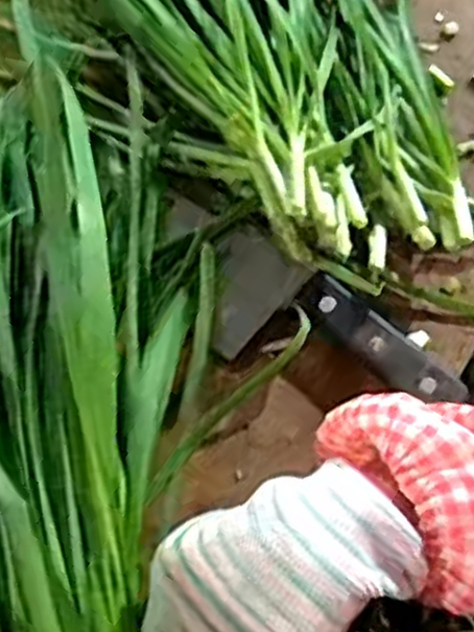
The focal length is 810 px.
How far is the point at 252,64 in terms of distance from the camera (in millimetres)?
431

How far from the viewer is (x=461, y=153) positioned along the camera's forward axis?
0.455 metres

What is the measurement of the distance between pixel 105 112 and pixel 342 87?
13.0cm

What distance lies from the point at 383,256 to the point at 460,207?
0.047 meters

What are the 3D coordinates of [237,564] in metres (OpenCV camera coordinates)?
(0.000, 0.092, 0.298)

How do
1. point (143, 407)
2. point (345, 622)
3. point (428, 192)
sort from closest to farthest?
point (345, 622)
point (143, 407)
point (428, 192)

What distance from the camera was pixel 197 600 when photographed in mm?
296

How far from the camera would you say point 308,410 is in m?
0.404

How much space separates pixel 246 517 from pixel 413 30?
0.319 meters

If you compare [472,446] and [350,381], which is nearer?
[472,446]

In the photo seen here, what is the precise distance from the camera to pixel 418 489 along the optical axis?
0.979ft

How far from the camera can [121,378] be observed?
1.255 feet

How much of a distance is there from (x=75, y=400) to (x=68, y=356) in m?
0.021

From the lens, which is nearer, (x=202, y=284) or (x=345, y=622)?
(x=345, y=622)

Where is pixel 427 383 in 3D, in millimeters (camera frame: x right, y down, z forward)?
(92, 33, 391)

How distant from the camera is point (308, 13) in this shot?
17.47 inches

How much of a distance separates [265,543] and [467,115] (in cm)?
28.7

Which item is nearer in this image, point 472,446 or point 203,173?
point 472,446

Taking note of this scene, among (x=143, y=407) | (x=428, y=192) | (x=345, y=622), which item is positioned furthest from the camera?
(x=428, y=192)

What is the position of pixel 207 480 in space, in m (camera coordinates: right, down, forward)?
(-0.014, 0.080, 0.393)

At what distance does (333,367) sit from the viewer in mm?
406

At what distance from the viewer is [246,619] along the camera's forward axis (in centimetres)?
29.2

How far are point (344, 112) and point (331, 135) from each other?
18 mm
